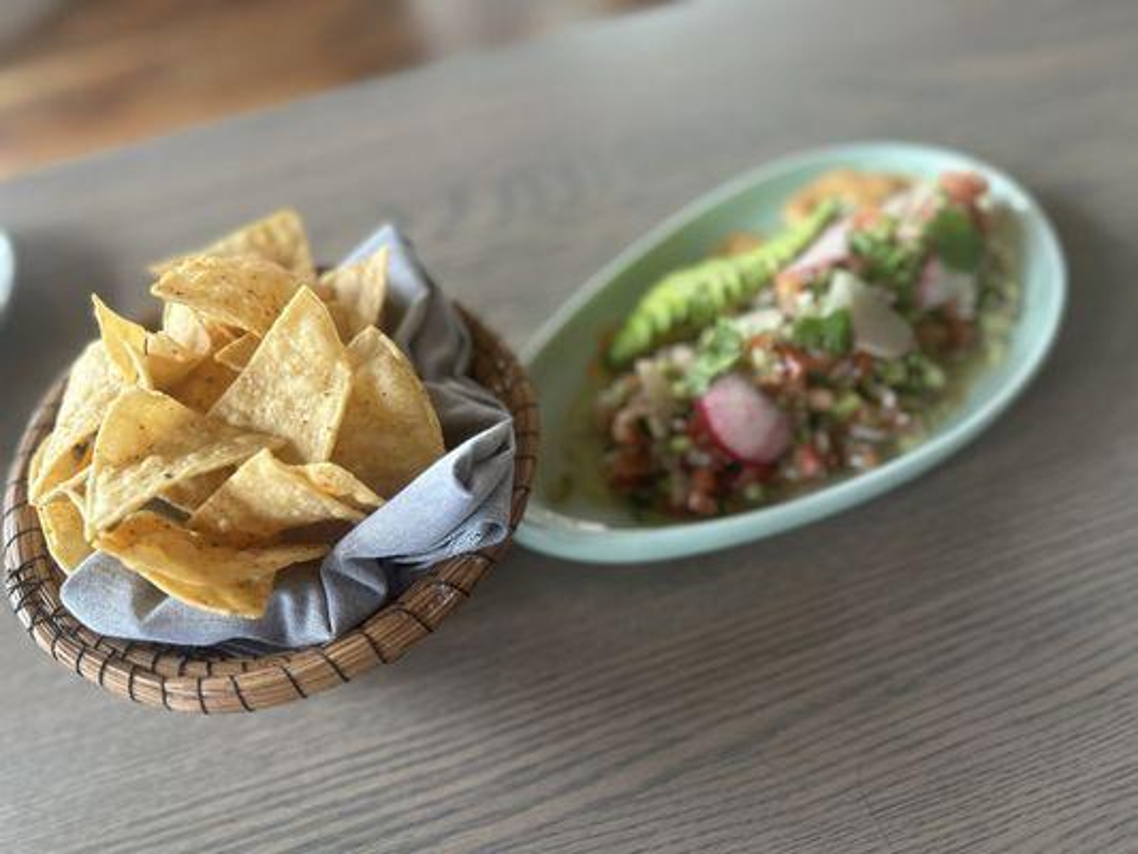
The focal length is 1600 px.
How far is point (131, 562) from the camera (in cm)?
52.3
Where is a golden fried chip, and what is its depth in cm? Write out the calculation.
Position in the image: (195, 551)
Edges: (97, 541), (325, 554)
Span in the image = √((325 - 97)² + (554 - 541)²) = 228 px
Actual span ≈ 7.6 cm
Distance from the camera = focal length × actual span / span in the image = 1600 × 7.6 / 228 = 53.3 cm
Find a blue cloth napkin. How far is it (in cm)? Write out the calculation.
Position in the image: (378, 539)
Edges: (156, 641), (485, 389)
Span in the image = √((485 - 156)² + (641 - 389)²) = 414 px
Actual span ≈ 13.9 cm
Distance from the camera = focal length × actual span / span in the image = 1600 × 13.9 / 414 = 53.7 cm
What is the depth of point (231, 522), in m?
0.55
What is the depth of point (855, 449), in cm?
67.6
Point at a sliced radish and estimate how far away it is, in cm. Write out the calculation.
Position in the image: (744, 421)
Edges: (707, 389), (780, 455)
Span in the image = √((780 - 707)² + (455 - 389)²) = 98 px
Actual span ≈ 4.0 cm
Distance from the camera = focal length × actual span / span in the image = 1600 × 4.0 / 98 = 65.3 cm
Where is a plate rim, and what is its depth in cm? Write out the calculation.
Position in the image: (820, 498)
Edges: (534, 549), (1047, 216)
Span in the image = √((1047 - 534)² + (549 - 216)²) = 612 px
Actual span ≈ 24.2 cm
Distance from the camera = focal length × actual span / span in the image = 1600 × 24.2 / 612 = 63.3 cm
